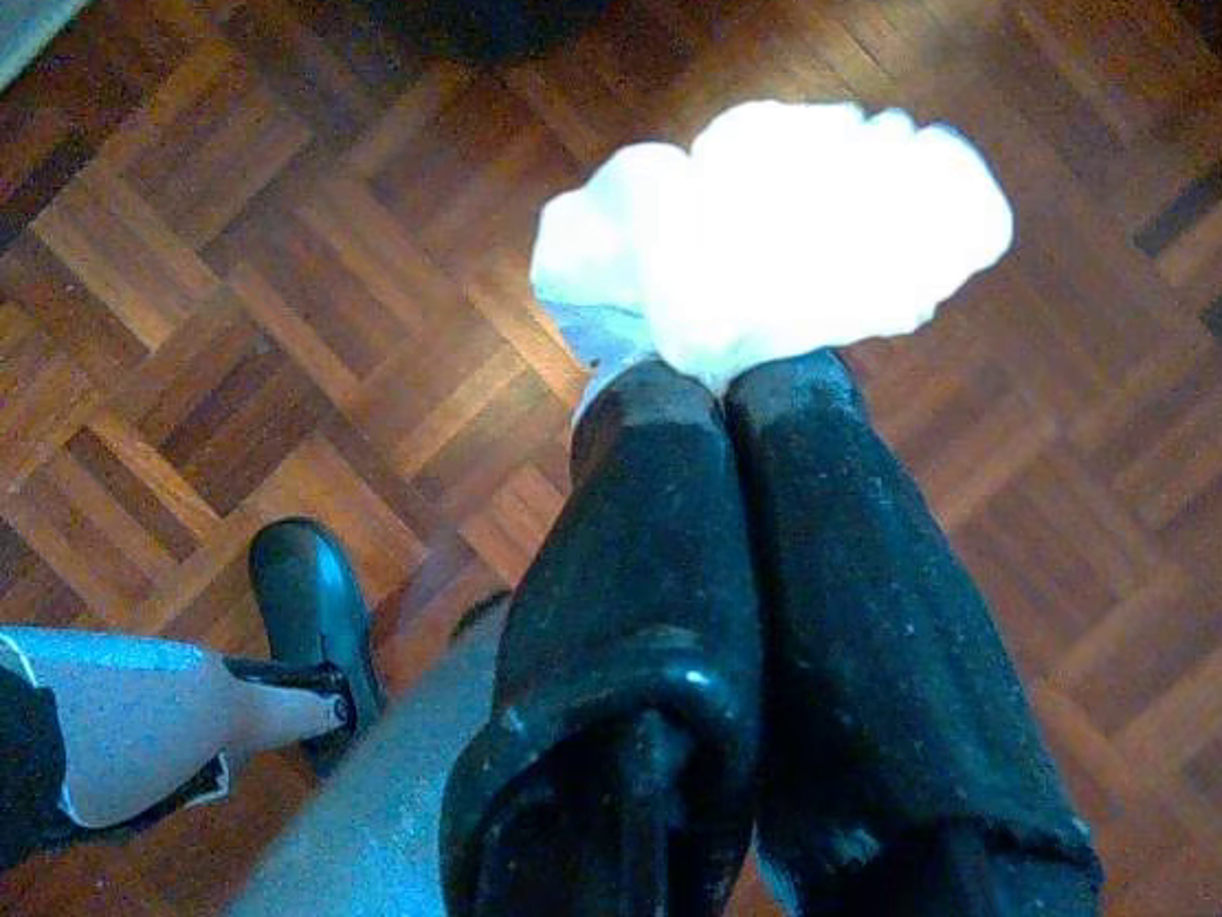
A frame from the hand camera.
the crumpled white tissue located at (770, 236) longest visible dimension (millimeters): 48
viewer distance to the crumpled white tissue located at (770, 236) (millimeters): 81
